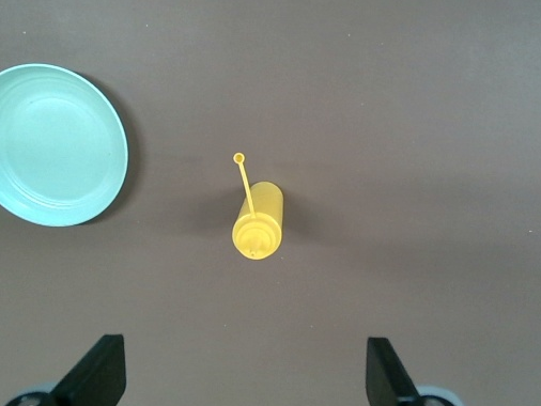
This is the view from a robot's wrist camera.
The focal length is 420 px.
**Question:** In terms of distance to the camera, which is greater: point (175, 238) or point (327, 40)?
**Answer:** point (175, 238)

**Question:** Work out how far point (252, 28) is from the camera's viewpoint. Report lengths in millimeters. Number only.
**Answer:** 481

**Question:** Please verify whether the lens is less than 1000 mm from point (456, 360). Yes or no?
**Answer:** yes

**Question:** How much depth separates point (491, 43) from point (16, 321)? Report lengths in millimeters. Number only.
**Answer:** 125

